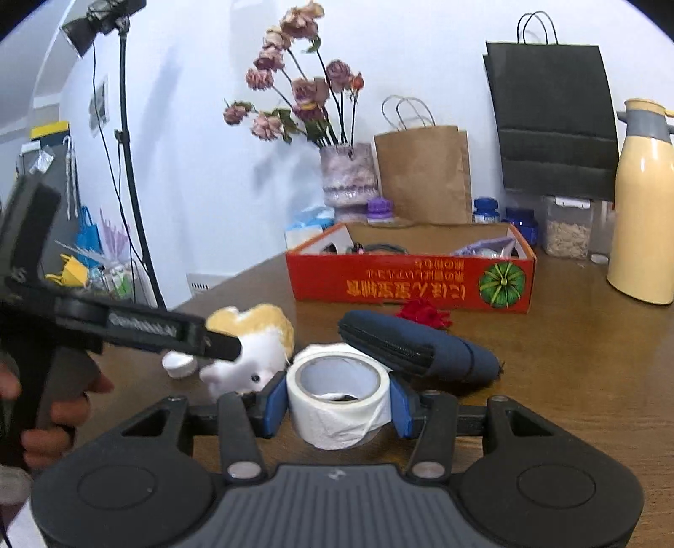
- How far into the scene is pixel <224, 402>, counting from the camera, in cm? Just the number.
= 8.6
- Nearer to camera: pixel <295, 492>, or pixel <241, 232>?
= pixel <295, 492>
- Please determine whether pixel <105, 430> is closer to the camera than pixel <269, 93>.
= yes
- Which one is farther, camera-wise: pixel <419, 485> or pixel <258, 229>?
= pixel <258, 229>
